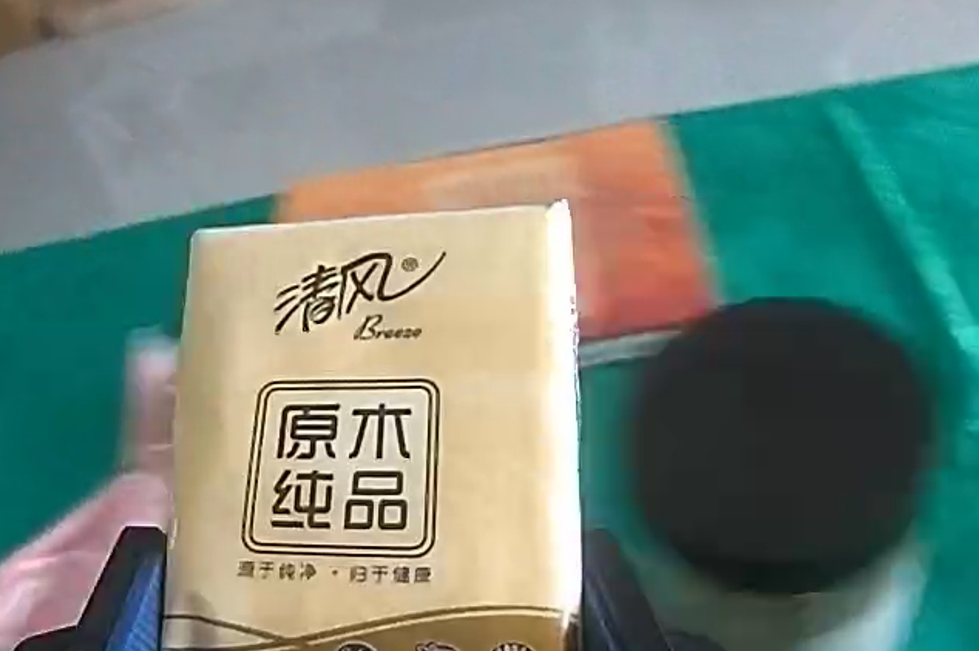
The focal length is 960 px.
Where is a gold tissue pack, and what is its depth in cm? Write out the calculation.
Location: (376, 387)
Opposite edges: (174, 476), (576, 486)
Size in pixels = sqrt((576 - 174)^2 + (486 - 476)^2) = 402 px
Real size ≈ 4.7 cm
Depth = focal length * real size / size in pixels = 960 * 4.7 / 402 = 11.2 cm
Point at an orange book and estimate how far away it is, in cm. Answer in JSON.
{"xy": [633, 213], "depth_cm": 42.3}
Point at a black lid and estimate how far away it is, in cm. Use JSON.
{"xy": [779, 423], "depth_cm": 20.7}
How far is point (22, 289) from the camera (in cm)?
59.0
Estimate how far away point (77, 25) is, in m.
2.599
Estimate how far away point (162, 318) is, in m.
0.516
